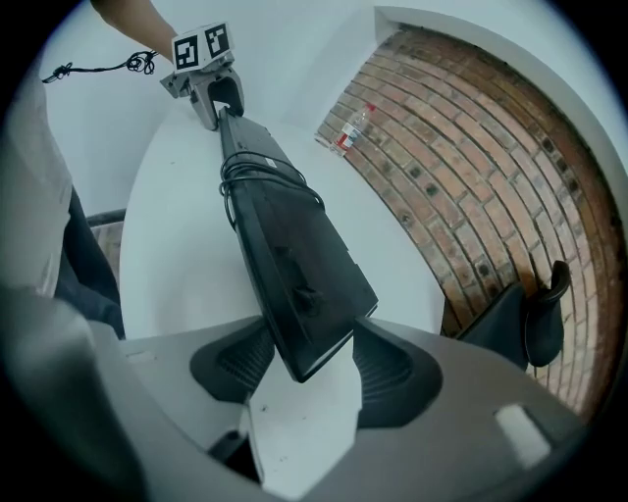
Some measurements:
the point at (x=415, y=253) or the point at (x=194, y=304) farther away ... the point at (x=415, y=253)
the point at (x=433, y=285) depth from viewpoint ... 349 millimetres
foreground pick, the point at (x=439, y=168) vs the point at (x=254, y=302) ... the point at (x=254, y=302)
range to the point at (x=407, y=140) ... 380 millimetres
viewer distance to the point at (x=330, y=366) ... 112 millimetres
